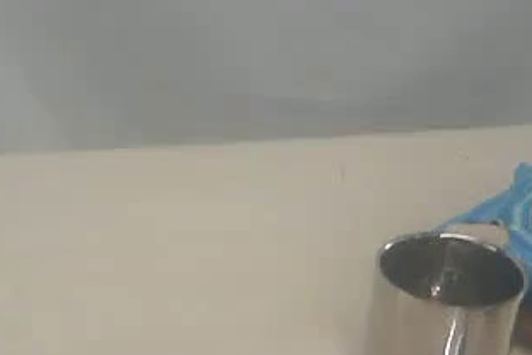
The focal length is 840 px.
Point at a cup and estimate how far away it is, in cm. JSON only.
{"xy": [447, 287], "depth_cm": 41.3}
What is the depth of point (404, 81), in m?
1.004
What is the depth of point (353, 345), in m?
0.461
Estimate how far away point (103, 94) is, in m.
0.929
